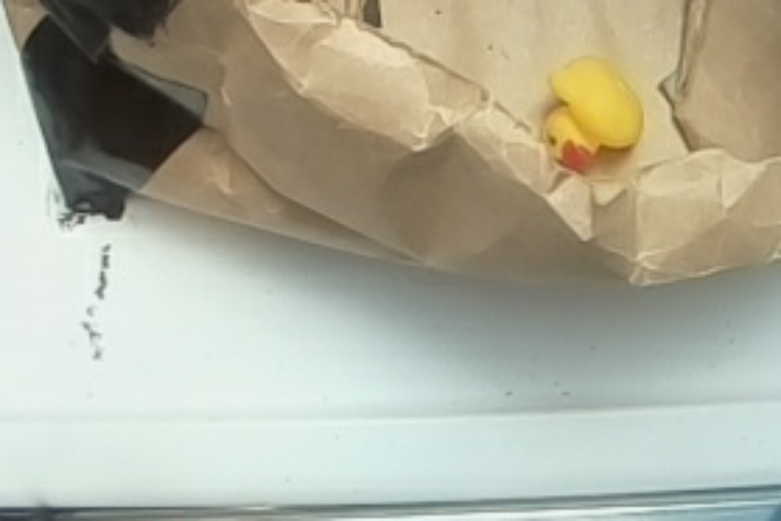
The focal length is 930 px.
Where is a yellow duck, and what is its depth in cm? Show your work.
Location: (597, 119)
Endpoints: (565, 66), (605, 146)
Span in pixels = sqrt((605 - 565)**2 + (146 - 66)**2) = 89 px
Real span ~ 2.9 cm
Distance = focal length * real span / span in pixels = 930 * 2.9 / 89 = 30.3 cm
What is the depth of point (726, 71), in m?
0.300
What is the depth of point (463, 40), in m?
0.304
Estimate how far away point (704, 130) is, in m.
0.299
